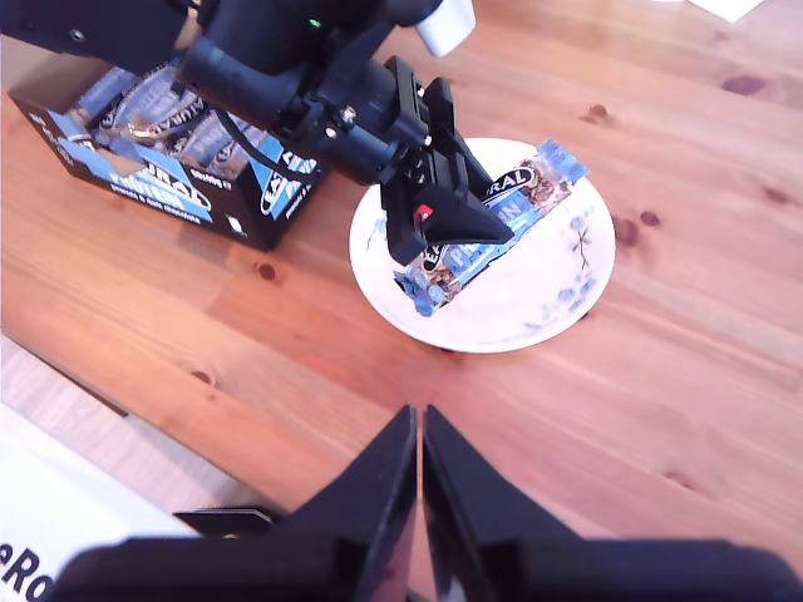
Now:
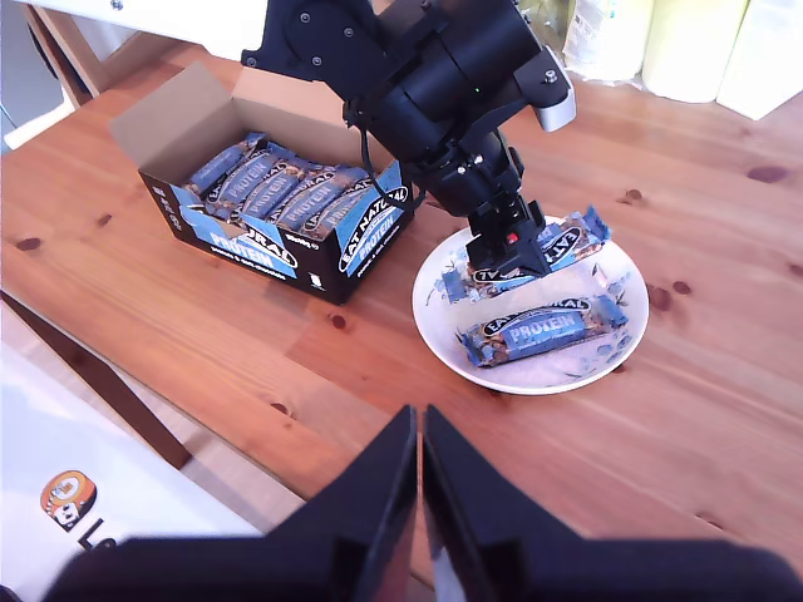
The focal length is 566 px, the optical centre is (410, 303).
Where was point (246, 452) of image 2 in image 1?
[165, 430]
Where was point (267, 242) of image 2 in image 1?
[172, 180]
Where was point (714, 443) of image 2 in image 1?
[684, 394]
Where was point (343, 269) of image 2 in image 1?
[266, 210]
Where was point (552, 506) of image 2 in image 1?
[511, 473]
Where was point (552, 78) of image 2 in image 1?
moved
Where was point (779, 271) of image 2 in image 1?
[755, 197]
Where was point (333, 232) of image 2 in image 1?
[247, 167]
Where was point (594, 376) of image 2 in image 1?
[556, 328]
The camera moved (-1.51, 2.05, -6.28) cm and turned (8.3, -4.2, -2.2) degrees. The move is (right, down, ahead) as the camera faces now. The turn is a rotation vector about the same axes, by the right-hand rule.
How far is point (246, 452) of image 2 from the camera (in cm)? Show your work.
Same point in image 1: (165, 430)
Lens distortion: small
Corrected for the turn = (165, 430) rotated by (-8.3, 4.2, 2.2) degrees = (197, 505)
Shift in y = 505 − 452 = 53 px
Pixels from centre = 505 − 303 = 202 px
Depth = (focal length × move down − pixels from centre × move ahead) / shift = (566 × 2.05 − 202 × (-6.28)) / 53 = (1160.3 − (-1268.56)) / 53 = 2428.86 / 53 = 45.8 cm
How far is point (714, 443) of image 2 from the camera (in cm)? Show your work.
Same point in image 1: (684, 394)
Lens distortion: small
Corrected for the turn = (684, 394) rotated by (-8.3, 4.2, 2.2) degrees = (743, 499)
Shift in y = 499 − 443 = 56 px
Pixels from centre = 499 − 303 = 196 px
Depth = (focal length × move down − pixels from centre × move ahead) / shift = (566 × 2.05 − 196 × (-6.28)) / 56 = (1160.3 − (-1230.88)) / 56 = 2391.18 / 56 = 42.7 cm
